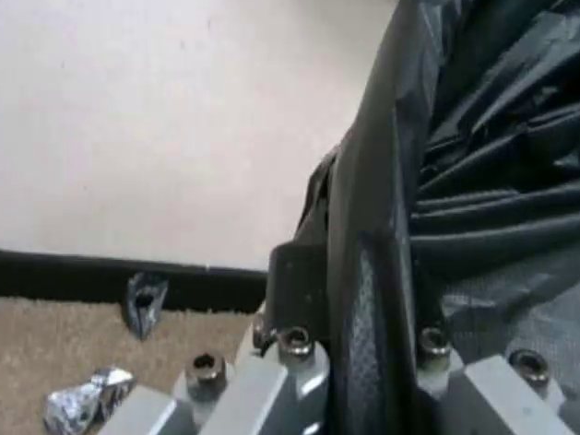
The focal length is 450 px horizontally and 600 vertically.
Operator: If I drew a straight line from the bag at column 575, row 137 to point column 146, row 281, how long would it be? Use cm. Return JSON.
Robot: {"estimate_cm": 49.9}
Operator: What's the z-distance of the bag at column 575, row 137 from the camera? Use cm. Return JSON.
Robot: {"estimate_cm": 19.3}
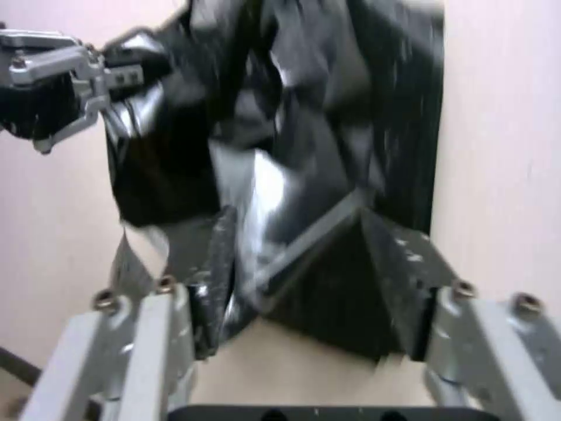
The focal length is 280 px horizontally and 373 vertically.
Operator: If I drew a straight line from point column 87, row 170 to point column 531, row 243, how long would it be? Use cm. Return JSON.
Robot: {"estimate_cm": 73.1}
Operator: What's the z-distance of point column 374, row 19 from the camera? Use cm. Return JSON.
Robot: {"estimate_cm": 28.1}
